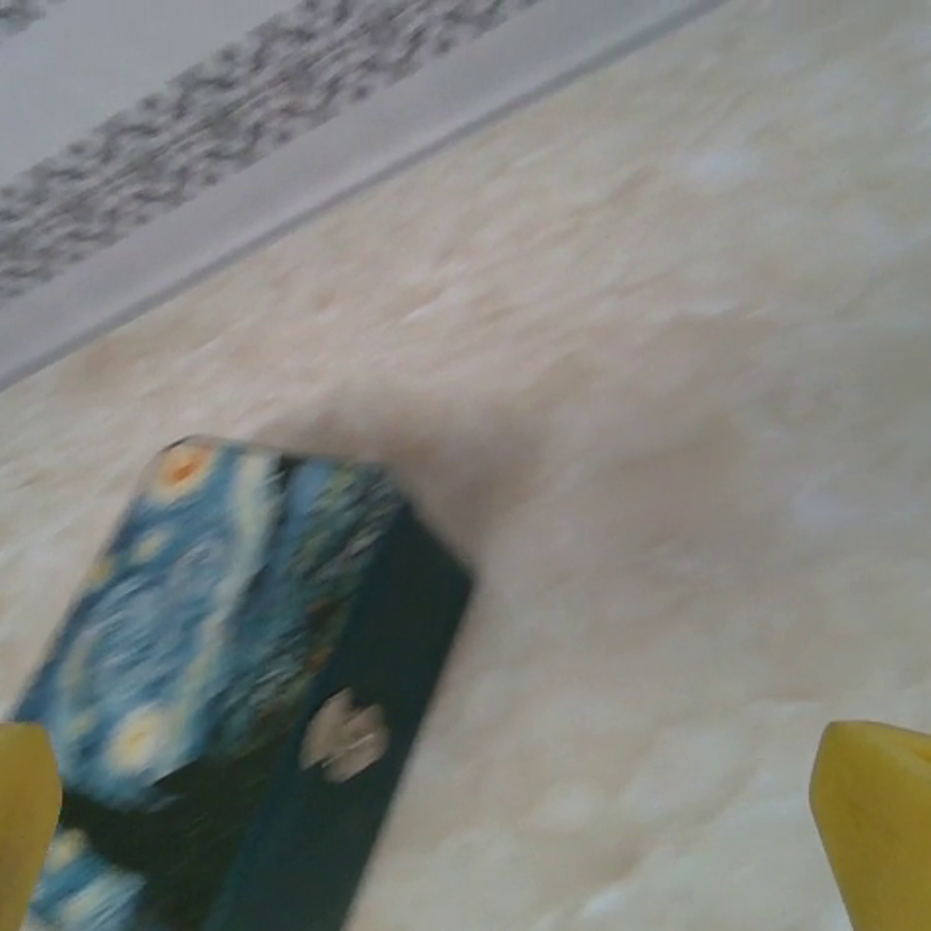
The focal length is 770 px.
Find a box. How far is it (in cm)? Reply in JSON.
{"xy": [229, 693], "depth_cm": 24.6}
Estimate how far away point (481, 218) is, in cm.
43.7
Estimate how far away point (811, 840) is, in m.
0.220
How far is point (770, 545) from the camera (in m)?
0.271
